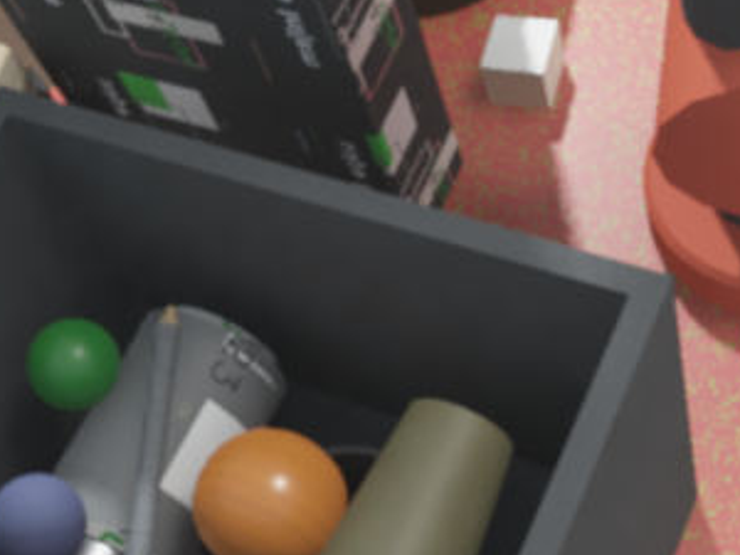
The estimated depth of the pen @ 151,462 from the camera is 67.0 cm.
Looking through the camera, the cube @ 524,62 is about 86.2 cm away.
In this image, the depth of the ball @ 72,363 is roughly 68.5 cm.
